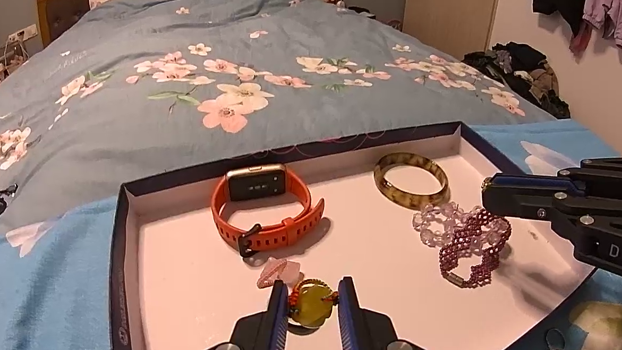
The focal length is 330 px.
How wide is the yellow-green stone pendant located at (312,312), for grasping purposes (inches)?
0.5 in

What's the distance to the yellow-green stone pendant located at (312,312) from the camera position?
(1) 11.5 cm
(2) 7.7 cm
(1)

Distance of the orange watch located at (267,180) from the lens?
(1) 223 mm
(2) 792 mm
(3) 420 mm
(1)

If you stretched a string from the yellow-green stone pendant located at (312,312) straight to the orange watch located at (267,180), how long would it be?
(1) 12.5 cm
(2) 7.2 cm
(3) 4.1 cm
(1)

